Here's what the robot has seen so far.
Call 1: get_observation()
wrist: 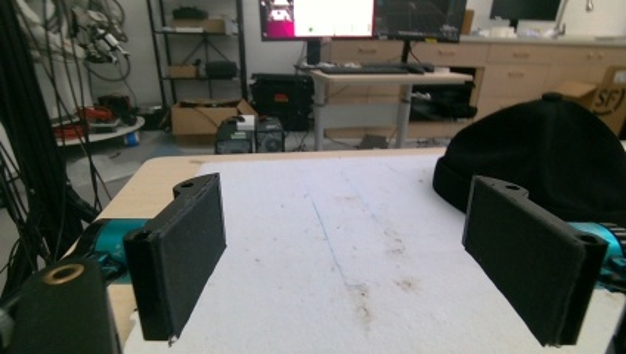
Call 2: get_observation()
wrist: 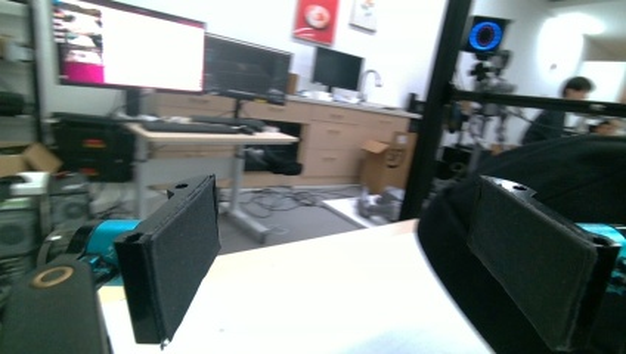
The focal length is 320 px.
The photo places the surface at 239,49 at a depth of 185 centimetres.
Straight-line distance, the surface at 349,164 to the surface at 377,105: 91 centimetres.
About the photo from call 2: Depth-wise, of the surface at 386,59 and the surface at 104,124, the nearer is the surface at 104,124.
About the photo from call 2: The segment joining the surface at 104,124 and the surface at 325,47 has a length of 215 centimetres.
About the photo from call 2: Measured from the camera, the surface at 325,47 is 331 centimetres away.
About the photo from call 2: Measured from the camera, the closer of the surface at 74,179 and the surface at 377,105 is the surface at 74,179.
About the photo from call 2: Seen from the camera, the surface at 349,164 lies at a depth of 348 centimetres.
